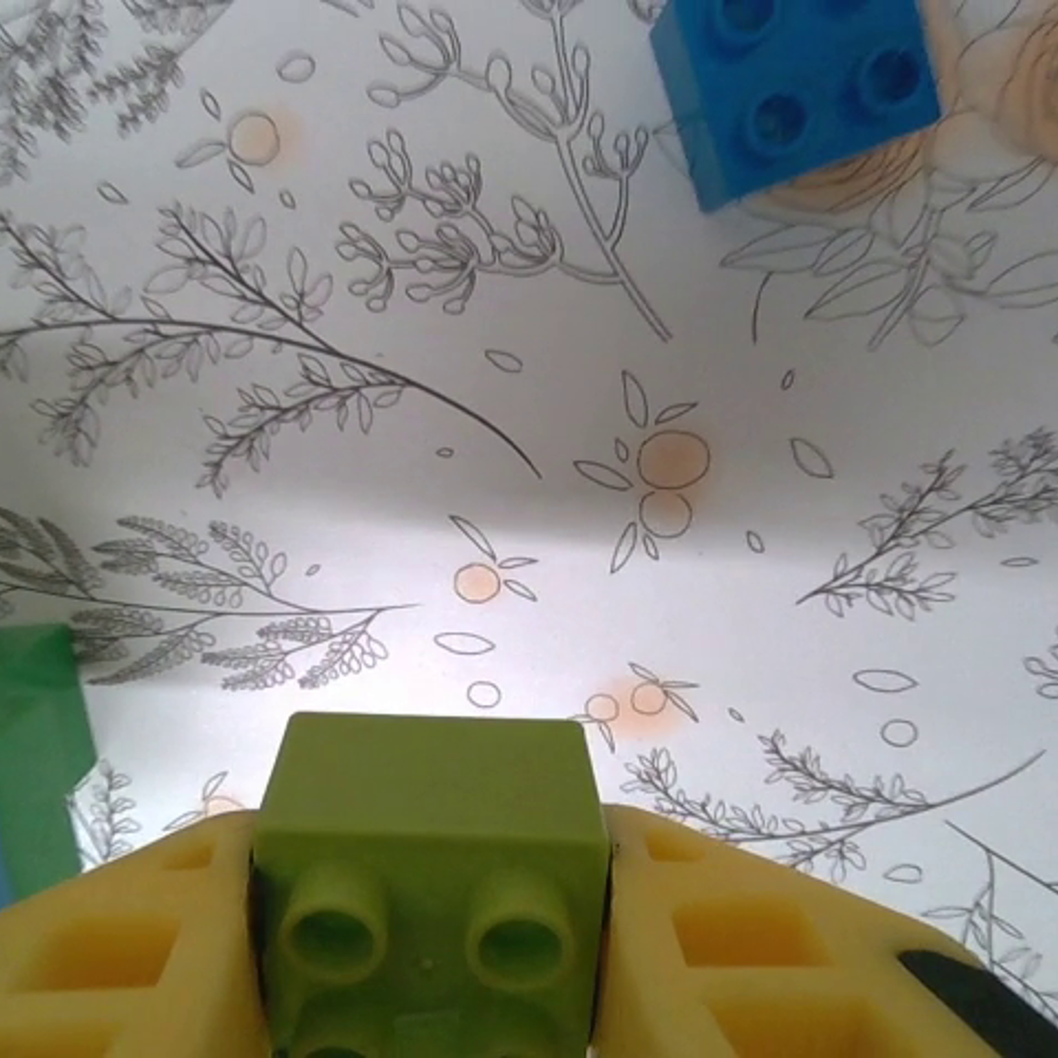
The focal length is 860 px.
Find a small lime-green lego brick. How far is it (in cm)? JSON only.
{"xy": [430, 849], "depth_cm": 7.7}
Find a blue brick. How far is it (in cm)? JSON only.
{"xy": [794, 89], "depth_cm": 12.1}
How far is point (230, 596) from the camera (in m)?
0.170
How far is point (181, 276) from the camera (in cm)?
15.7
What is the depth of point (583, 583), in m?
0.163
